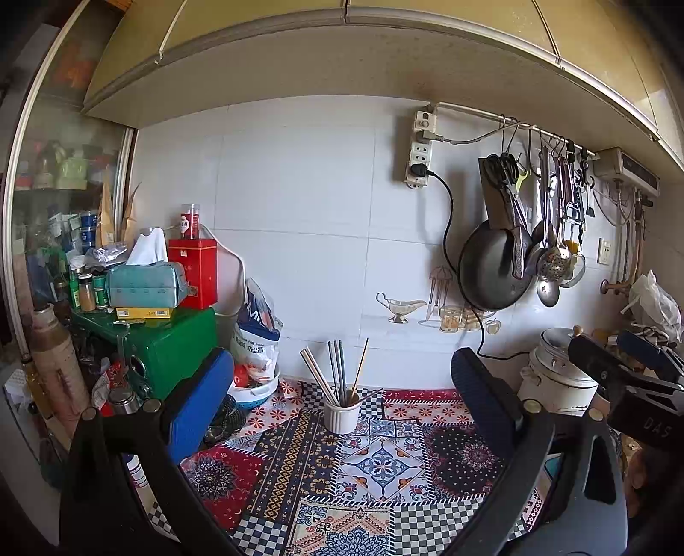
the surface at (290, 397) distance from lens: 65 cm
sensor-to-surface at (329, 466) distance: 46 cm
the surface at (393, 255) range from camera: 65 cm
direct distance the surface at (290, 397)–the surface at (393, 255): 47 cm
the surface at (434, 83) depth from viewpoint: 45 cm
